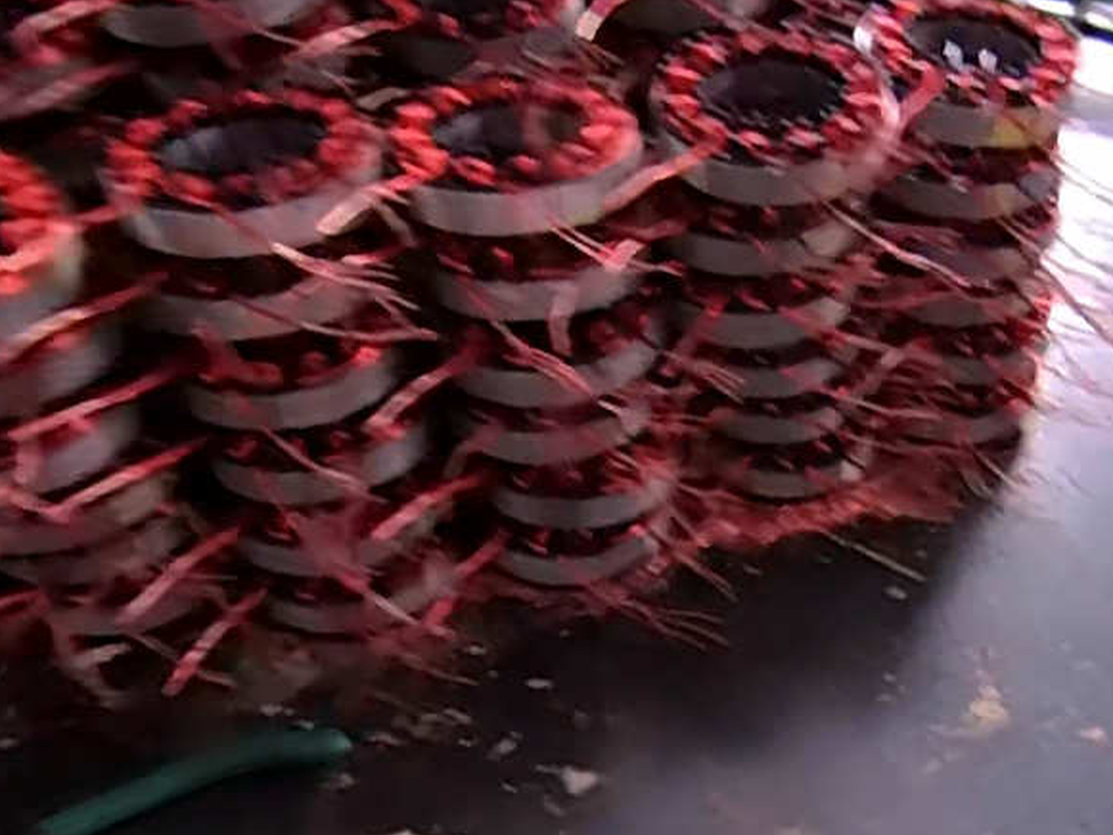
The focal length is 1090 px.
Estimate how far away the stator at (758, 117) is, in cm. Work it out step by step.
Edge pixels: (647, 113), (898, 113)
Physical size ~ 9.5 cm
Apparent size = 898 - 647 = 251 px
Distance = focal length * physical size / apparent size = 1090 * 9.5 / 251 = 41.3 cm
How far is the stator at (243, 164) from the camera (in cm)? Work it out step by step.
Edge pixels: (104, 182), (383, 151)
Physical size ~ 9.6 cm
Apparent size = sqrt((383 - 104)**2 + (182 - 151)**2) = 281 px
Distance = focal length * physical size / apparent size = 1090 * 9.6 / 281 = 37.2 cm
